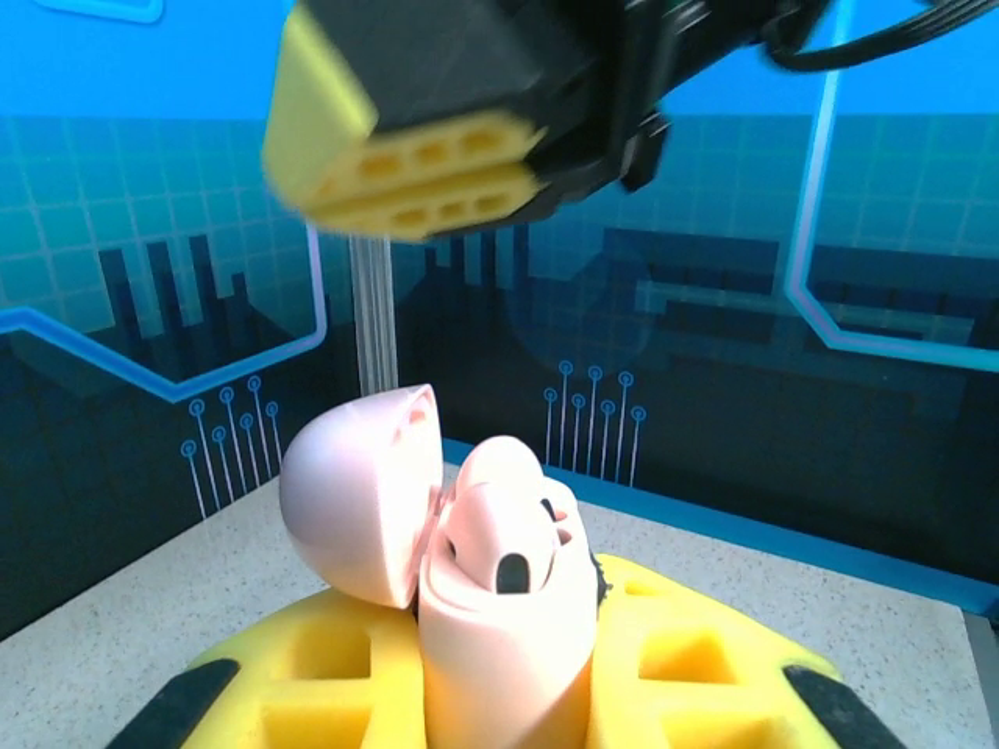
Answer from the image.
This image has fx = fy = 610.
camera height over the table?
The camera is at 38.0 cm.
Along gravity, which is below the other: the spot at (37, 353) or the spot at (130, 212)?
It's the spot at (37, 353).
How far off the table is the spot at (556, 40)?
Its height is 40.0 cm.
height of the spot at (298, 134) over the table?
It's 38.2 cm up.
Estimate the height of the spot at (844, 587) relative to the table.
Its height is 0.0 cm.
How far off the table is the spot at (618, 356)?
Its height is 15.7 cm.
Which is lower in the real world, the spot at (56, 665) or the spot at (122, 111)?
It's the spot at (56, 665).
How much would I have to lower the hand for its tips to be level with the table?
The tips are 31.5 cm up.
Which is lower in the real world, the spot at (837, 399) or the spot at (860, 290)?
The spot at (837, 399) is lower.
